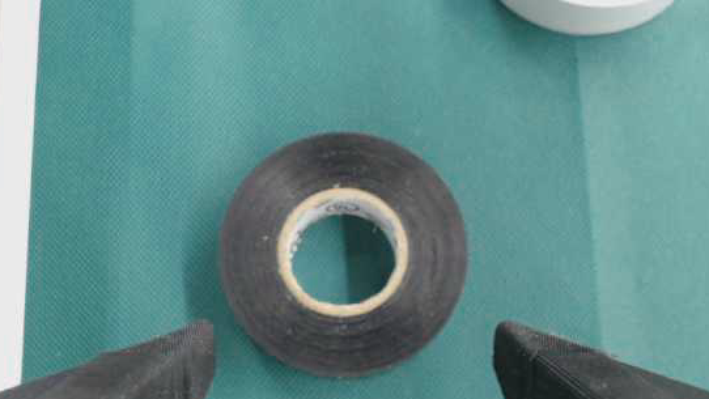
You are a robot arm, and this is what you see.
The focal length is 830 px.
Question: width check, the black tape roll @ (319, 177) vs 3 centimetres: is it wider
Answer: Yes.

